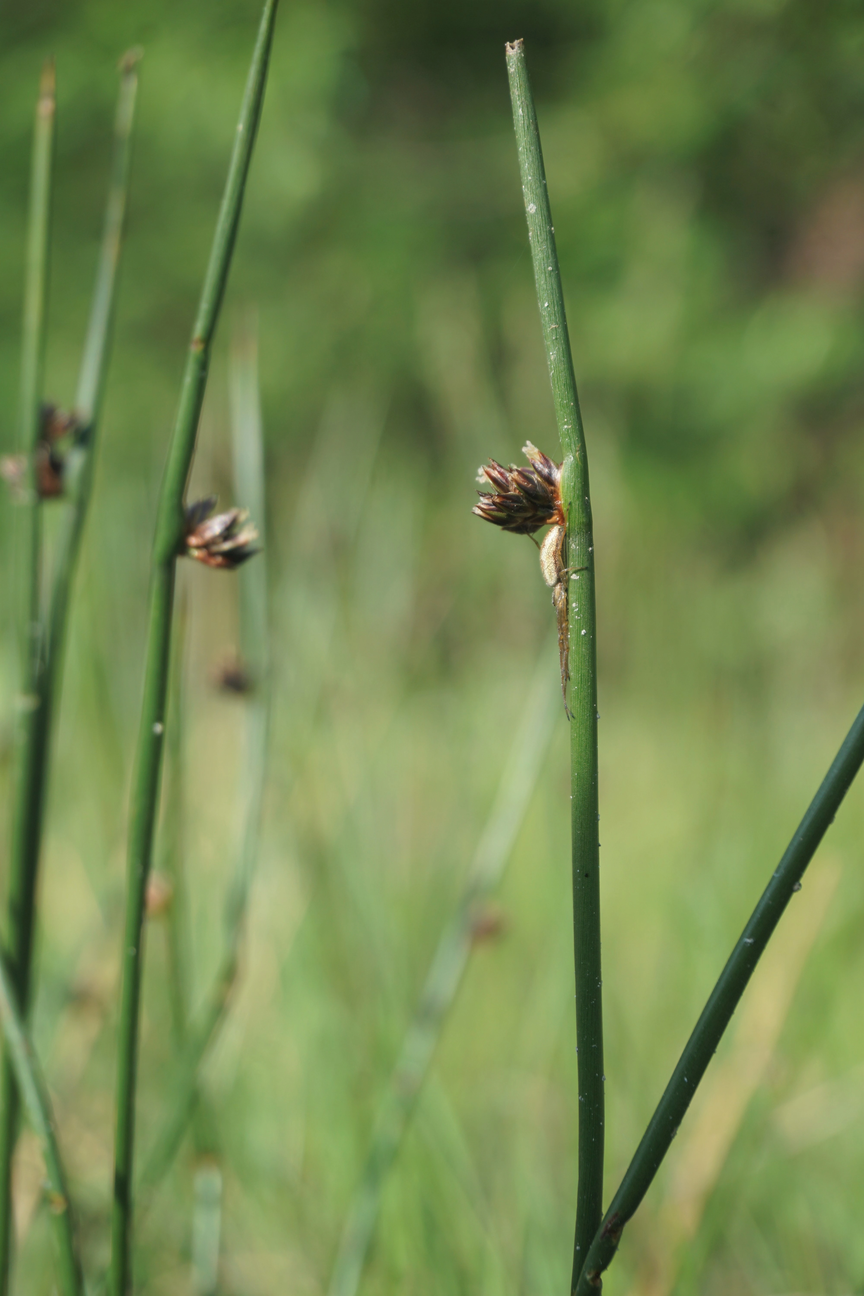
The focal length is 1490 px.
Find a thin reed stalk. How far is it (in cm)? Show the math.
Location: (165, 644)
Edges: (110, 1288), (273, 0)
Span in pixels = √((273 - 110)² + (1288 - 0)²) = 1298 px
True span ≈ 16.0 cm
Distance = focal length · true span / span in pixels = 1490 · 16.0 / 1298 = 18.4 cm
